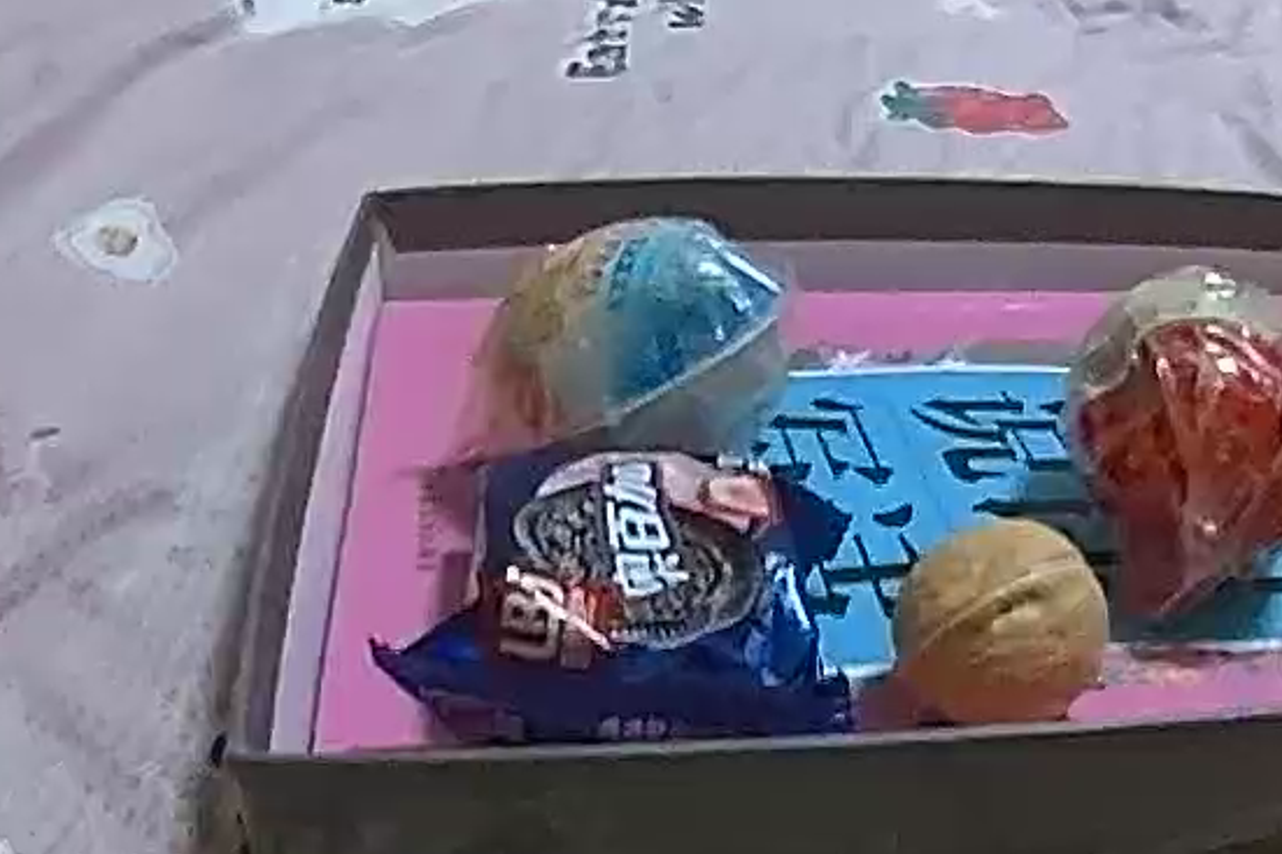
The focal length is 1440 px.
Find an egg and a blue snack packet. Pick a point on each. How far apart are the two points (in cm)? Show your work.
Egg: pixel (999, 629), depth ≈ 20.9 cm
Blue snack packet: pixel (638, 599), depth ≈ 21.4 cm
Offset across the image ≈ 5.4 cm
Depth offset = 21.4 − 20.9 = 0.5 cm
Distance = √(offset across the image² + depth offset²) = √(5.4² + 0.5²) = 5.4 cm
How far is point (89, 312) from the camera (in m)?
0.352
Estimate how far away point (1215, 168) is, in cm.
48.0
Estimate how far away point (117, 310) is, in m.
0.355
